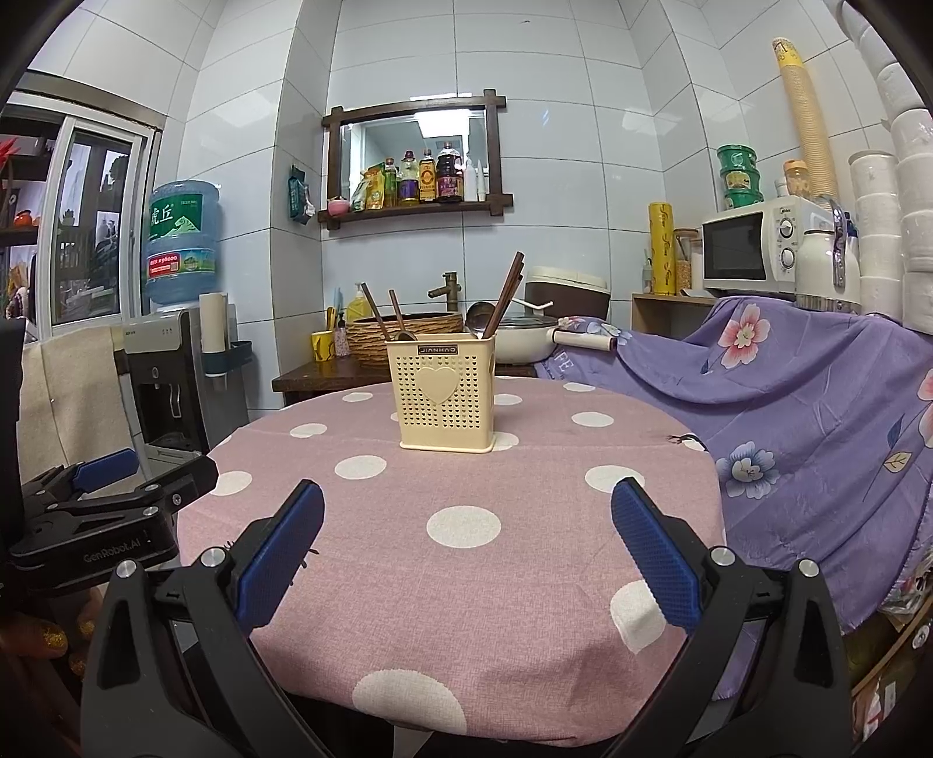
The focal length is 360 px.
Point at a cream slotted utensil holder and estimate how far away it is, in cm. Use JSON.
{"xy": [442, 375], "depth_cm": 46.3}
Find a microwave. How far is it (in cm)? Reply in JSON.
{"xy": [753, 243], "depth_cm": 68.6}
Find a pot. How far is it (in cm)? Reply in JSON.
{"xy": [523, 338], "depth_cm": 96.0}
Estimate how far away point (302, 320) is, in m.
1.208
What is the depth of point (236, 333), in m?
1.025
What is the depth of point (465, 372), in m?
0.456
